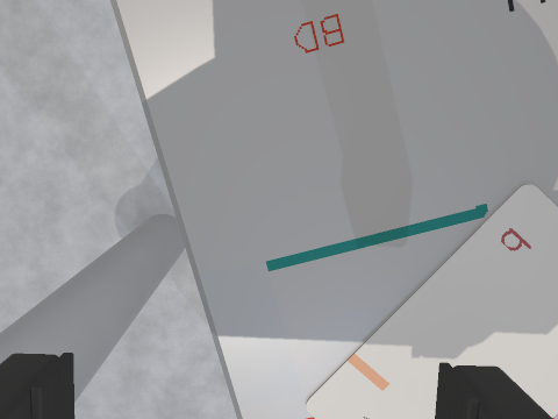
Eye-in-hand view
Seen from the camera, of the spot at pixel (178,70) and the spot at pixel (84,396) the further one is the spot at pixel (84,396).
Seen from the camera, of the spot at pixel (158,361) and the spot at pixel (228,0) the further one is the spot at pixel (158,361).
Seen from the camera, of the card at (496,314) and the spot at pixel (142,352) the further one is the spot at pixel (142,352).
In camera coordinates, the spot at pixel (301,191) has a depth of 131 millimetres.
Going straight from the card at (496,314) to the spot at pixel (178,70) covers 105 millimetres.
